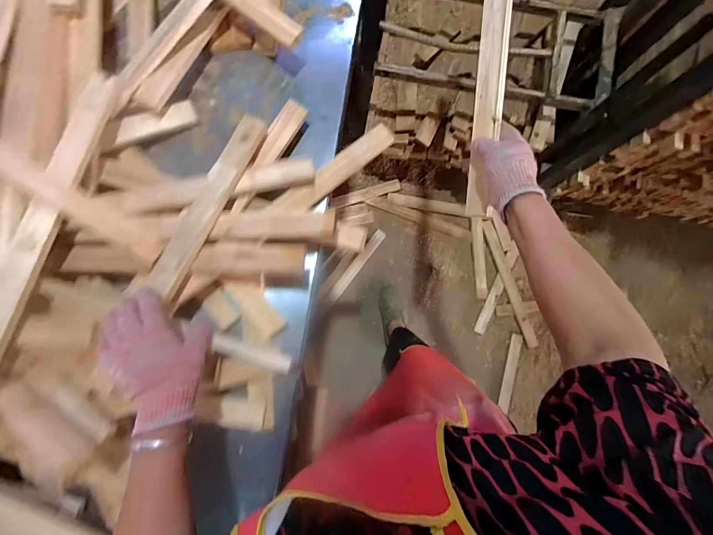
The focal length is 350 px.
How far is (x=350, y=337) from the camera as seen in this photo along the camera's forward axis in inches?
53.46

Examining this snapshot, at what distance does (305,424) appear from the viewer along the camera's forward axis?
49.52 inches

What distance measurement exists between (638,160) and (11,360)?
1.41m

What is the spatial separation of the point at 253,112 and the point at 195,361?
1.559 feet

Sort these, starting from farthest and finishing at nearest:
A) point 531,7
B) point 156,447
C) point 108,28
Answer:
point 531,7, point 108,28, point 156,447

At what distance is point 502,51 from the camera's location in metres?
0.53

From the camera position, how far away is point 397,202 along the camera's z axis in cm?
141.4

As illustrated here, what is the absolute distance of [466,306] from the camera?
1.40 meters

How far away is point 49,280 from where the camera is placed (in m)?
0.54

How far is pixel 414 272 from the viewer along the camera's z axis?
1.42 metres

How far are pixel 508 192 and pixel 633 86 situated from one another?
0.72m

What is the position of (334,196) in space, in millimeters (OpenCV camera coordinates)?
(-88, -284, 1392)

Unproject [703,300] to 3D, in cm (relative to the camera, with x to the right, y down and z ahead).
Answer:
(151.1, 14.3, 151.9)

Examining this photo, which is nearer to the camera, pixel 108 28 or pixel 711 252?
pixel 108 28

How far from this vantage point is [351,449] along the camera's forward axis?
37.2 centimetres

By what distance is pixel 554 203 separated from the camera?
1.43 m

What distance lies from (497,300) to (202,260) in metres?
1.18

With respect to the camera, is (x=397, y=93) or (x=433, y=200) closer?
(x=397, y=93)

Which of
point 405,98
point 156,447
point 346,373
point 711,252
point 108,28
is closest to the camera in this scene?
point 156,447

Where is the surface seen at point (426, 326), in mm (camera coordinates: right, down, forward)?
(283, 239, 1403)

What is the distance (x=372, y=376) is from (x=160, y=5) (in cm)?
120.8

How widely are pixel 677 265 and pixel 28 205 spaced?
2150 millimetres

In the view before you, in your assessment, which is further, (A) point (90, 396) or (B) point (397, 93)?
(B) point (397, 93)
